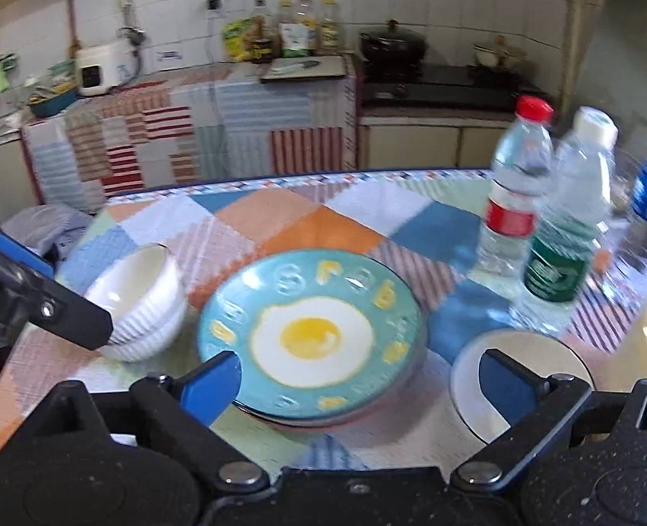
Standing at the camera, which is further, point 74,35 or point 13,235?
point 74,35

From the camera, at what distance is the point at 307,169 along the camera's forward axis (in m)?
1.42

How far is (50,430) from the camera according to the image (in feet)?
0.22

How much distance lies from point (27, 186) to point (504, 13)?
2.19 m

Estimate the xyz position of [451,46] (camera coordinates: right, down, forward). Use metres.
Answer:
(0.525, -0.925, 1.494)

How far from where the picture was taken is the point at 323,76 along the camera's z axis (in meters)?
1.18

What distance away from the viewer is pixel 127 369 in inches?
15.10

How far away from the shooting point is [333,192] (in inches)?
24.81

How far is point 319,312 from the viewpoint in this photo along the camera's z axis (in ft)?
1.30

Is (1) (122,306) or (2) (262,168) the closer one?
(1) (122,306)

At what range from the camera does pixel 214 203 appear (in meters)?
0.63

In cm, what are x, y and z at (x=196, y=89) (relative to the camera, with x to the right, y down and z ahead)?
(-43.1, -57.5, 122.8)

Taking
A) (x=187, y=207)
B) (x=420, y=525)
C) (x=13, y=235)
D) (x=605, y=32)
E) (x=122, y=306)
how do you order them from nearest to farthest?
(x=420, y=525) → (x=122, y=306) → (x=187, y=207) → (x=605, y=32) → (x=13, y=235)

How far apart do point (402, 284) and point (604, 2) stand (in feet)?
3.46

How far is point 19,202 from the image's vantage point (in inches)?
57.80

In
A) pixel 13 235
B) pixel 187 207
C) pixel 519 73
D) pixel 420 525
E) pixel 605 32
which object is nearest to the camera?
pixel 420 525

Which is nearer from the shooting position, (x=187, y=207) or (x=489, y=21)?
(x=187, y=207)

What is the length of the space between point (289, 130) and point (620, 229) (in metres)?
1.11

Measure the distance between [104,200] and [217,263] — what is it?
1.26m

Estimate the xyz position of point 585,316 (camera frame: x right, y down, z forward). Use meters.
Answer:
(0.291, 0.061, 0.384)

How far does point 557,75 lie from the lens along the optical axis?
1214 millimetres

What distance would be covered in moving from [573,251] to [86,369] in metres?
0.49

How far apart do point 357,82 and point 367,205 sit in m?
0.80
